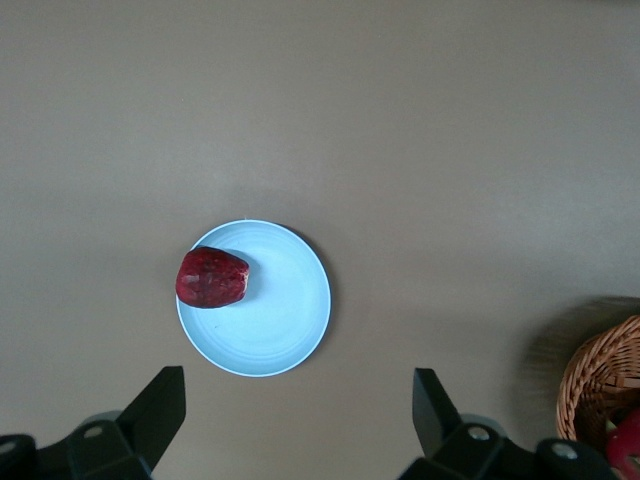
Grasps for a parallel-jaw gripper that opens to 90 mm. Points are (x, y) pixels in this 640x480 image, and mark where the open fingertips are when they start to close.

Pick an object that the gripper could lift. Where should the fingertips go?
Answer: [[199, 241], [229, 310]]

